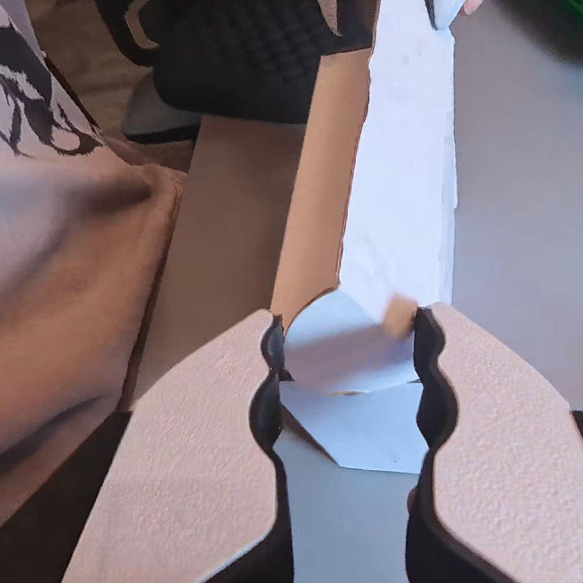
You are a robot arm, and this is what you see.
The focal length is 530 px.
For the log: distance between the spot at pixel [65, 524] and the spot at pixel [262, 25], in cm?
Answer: Estimated: 41.7 cm.
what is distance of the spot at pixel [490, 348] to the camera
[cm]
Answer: Approximately 10.4 cm.
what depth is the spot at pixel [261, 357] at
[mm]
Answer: Close to 107 mm.
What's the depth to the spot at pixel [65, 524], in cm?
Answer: That's 7.4 cm.
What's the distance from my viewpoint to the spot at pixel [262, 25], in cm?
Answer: That's 42.4 cm.
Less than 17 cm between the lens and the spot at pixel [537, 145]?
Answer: No.
